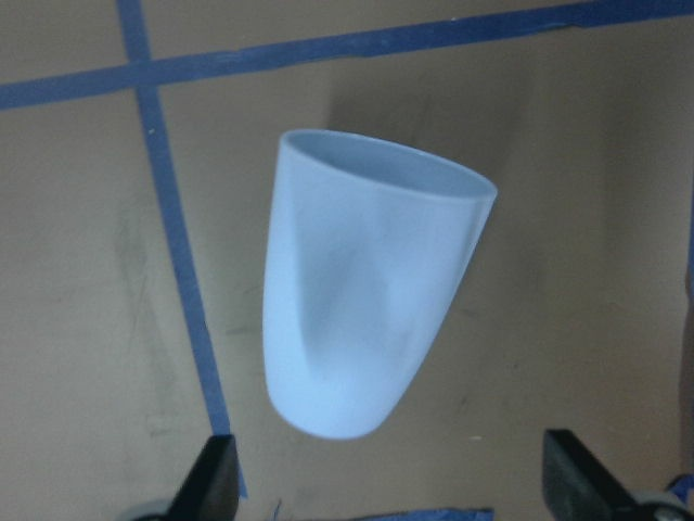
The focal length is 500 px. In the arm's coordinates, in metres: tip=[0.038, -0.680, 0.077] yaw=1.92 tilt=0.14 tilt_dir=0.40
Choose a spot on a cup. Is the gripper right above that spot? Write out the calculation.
Cup: pixel (368, 282)
Spot straight below the gripper: (379, 381)
Gap right in the image ≈ -0.003 m
Gap up in the image ≈ 0.044 m
Image right, in the arm's axes = (cos(yaw), sin(yaw)) = (cos(1.92), sin(1.92)) = (-0.342, 0.940)
Image up, in the arm's axes = (-sin(yaw), cos(yaw)) = (-0.940, -0.342)
Move = gap right · image right + gap up · image up = -0.003 · (-0.342, 0.940) + 0.044 · (-0.940, -0.342) = (-0.040, -0.018) m
Target = tip + move = (0.038, -0.680) + (-0.040, -0.018) = (-0.002, -0.698) m
Length of the move = √((-0.040)² + (-0.018)²) = 0.044 m
Lined up (within 0.02 m)? 0.044 ≥ 0.02, so no
